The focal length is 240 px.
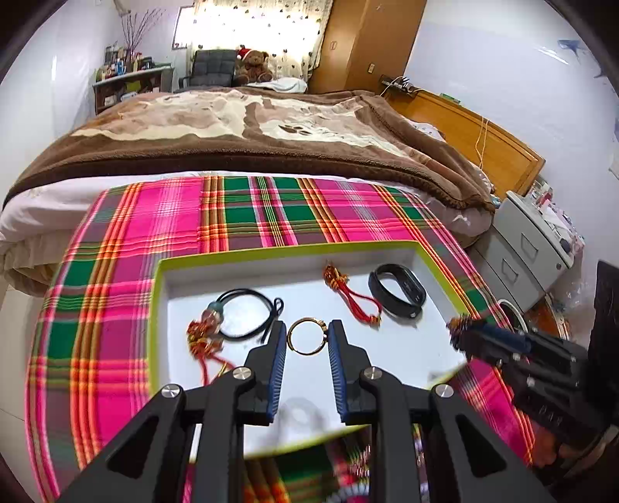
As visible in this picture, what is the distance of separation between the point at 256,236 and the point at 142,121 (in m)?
0.773

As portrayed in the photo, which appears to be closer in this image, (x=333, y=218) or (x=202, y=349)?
(x=202, y=349)

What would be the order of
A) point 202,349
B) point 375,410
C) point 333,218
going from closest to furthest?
point 375,410 → point 202,349 → point 333,218

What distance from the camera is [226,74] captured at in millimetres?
1589

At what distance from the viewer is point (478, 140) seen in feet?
3.219

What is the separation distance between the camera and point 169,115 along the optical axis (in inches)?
26.12

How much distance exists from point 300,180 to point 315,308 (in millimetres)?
235

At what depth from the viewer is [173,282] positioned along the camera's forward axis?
0.183 m

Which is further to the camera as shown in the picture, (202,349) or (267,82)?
(267,82)

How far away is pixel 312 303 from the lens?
21.2cm

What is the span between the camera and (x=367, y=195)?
37.9cm

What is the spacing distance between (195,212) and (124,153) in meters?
0.317

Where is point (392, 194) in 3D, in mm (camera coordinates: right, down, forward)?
(160, -132, 404)

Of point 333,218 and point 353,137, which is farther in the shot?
point 353,137

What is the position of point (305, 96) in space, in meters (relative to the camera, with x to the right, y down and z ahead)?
(-0.006, -1.282, 1.467)

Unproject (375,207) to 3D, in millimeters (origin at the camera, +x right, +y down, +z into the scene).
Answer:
(110, -92, 358)

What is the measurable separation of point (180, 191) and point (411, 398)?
0.336 meters

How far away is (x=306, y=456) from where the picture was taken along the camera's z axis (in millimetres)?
125

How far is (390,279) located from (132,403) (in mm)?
274

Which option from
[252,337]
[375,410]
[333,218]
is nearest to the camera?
[375,410]

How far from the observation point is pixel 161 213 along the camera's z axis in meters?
0.252

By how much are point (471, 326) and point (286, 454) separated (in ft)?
0.535

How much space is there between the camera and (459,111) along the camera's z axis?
106.4cm
